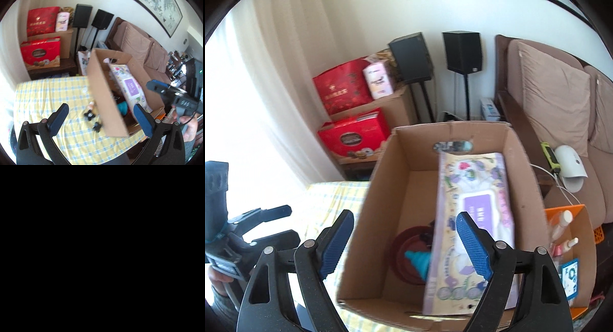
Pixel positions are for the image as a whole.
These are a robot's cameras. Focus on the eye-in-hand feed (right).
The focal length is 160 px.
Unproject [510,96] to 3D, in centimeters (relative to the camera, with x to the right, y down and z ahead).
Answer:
(57.9, -40.0, 64.8)

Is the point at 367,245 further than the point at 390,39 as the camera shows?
No

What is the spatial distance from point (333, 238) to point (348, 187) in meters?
0.401

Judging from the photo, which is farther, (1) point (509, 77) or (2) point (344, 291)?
(1) point (509, 77)

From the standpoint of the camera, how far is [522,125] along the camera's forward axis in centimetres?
47.1

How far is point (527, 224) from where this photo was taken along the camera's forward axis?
0.176 m

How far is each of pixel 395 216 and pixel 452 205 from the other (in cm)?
12.4

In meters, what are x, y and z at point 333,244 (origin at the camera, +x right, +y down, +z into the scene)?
(-0.039, 0.041, 0.072)

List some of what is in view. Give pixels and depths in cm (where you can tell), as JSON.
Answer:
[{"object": "orange-rimmed carton", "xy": [575, 209]}, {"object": "brown sofa", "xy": [557, 97]}, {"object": "dark red round dish", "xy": [399, 261], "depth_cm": 27.1}]

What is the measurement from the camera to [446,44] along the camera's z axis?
565mm

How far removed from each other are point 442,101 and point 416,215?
2.675 feet

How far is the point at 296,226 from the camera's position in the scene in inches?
15.85

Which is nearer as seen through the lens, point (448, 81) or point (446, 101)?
point (448, 81)

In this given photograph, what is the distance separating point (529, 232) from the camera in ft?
0.548

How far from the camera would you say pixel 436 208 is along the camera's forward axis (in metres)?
0.338

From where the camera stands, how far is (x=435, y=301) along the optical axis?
16.1cm

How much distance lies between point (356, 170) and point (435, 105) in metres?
0.596

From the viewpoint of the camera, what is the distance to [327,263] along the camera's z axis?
0.203ft
